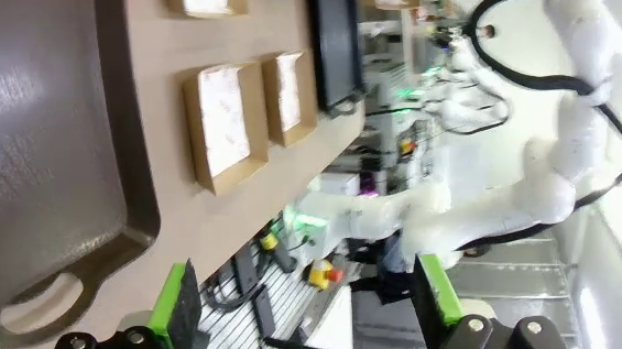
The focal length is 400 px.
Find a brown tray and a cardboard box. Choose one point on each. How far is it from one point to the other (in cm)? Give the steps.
Brown tray: at (52, 197), depth ≈ 27.3 cm
Cardboard box: at (284, 134), depth ≈ 60.1 cm
Offset across the image ≈ 18.2 cm
Depth offset = 60.1 - 27.3 = 32.8 cm
Straight-line distance = √(offset across the image² + depth offset²) = √(18.2² + 32.8²) = 37.5 cm
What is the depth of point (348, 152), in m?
2.760
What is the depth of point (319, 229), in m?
1.020
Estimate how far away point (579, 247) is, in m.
3.571
